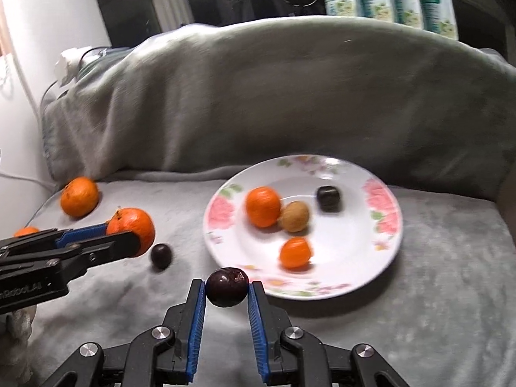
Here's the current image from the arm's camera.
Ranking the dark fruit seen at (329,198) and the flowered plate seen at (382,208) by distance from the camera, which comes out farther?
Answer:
The dark fruit
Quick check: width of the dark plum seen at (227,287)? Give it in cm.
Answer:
2.2 cm
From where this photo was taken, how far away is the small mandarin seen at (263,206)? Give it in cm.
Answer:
20.9 cm
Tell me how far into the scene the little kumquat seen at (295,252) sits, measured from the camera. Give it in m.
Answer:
0.177 m
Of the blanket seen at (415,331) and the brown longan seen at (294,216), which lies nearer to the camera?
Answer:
The blanket
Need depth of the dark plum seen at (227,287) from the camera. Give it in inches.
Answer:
4.5 in
